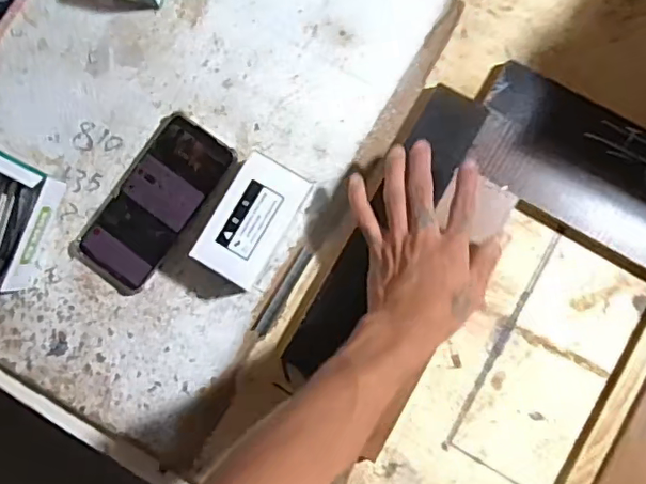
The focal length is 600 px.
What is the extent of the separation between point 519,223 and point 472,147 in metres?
0.084

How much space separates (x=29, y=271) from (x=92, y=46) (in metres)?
0.232

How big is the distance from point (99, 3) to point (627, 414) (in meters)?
0.624

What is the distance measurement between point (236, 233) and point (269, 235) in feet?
0.094

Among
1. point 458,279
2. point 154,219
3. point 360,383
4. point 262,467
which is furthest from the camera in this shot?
point 154,219

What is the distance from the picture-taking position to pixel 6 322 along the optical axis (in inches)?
21.85

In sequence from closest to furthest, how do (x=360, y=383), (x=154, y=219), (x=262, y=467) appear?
1. (x=262, y=467)
2. (x=360, y=383)
3. (x=154, y=219)

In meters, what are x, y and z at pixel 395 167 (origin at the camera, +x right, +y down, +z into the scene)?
(0.061, -0.066, 0.524)

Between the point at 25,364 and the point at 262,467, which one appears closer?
the point at 262,467

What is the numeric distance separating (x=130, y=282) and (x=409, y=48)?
35.0 centimetres

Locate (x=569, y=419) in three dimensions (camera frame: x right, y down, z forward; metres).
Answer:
(0.216, 0.154, 0.575)

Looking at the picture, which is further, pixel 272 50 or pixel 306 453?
pixel 272 50

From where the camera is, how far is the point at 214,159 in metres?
0.555

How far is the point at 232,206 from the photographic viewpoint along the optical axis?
0.515 meters

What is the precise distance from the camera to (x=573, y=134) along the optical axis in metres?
0.577

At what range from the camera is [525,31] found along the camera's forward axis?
23.23 inches

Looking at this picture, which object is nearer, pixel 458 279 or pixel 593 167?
pixel 458 279

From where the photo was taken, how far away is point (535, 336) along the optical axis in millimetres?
575

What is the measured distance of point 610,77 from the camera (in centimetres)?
59.5

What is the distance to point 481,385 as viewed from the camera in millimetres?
573

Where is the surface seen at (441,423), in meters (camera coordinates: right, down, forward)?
(0.104, 0.160, 0.570)

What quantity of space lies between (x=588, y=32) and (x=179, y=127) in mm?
410

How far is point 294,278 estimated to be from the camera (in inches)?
22.36
